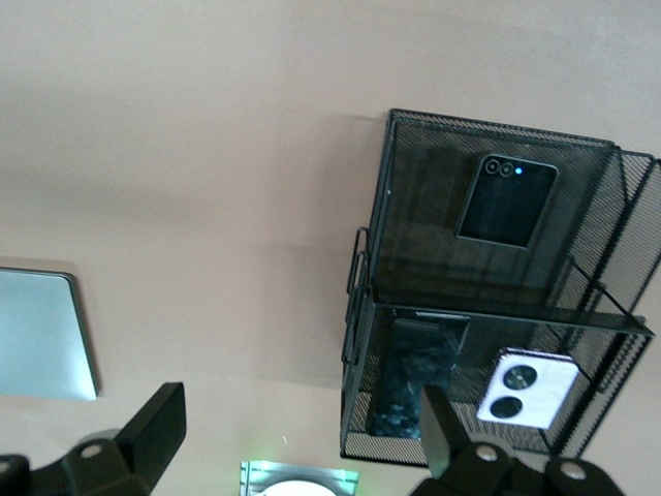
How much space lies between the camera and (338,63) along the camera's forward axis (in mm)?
393

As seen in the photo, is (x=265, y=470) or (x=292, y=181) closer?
(x=292, y=181)

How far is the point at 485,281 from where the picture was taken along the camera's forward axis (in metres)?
0.494

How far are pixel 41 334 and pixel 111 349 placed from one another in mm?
89

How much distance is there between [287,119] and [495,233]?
0.781 feet

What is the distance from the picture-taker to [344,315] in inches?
20.56

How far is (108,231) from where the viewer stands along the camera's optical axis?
1.568 ft

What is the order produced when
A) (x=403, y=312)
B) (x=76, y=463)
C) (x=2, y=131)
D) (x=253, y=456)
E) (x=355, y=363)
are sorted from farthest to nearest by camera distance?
1. (x=253, y=456)
2. (x=2, y=131)
3. (x=355, y=363)
4. (x=403, y=312)
5. (x=76, y=463)

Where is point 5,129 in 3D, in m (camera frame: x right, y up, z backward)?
(-0.354, 0.130, -0.428)

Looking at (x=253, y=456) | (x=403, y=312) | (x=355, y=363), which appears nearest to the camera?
(x=403, y=312)

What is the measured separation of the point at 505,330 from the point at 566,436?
13.8 cm

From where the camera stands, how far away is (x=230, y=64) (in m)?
0.395

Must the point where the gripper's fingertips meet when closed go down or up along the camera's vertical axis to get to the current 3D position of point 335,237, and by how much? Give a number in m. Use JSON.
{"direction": "up", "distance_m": 0.075}

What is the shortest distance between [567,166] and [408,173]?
17.2cm

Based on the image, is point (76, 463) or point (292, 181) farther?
point (292, 181)

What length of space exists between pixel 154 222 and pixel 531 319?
412 millimetres

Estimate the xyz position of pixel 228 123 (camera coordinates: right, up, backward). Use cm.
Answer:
(-11.0, 13.3, -42.0)

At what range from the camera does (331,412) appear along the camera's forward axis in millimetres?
600

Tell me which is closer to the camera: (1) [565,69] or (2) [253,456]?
(1) [565,69]

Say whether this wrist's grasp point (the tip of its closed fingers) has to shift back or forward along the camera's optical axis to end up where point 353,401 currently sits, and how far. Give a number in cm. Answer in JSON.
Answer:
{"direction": "forward", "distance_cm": 23.7}

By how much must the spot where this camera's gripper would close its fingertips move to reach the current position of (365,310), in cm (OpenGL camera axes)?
(3.9, 0.7, -18.5)

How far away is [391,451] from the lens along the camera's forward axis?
0.428 m

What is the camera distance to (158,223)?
47.2cm

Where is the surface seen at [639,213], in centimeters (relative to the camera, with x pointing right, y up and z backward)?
(28.5, 3.4, -36.8)

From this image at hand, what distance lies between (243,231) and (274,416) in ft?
1.003

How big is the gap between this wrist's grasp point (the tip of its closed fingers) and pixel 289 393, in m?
0.449

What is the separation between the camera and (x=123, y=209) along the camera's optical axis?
1.525ft
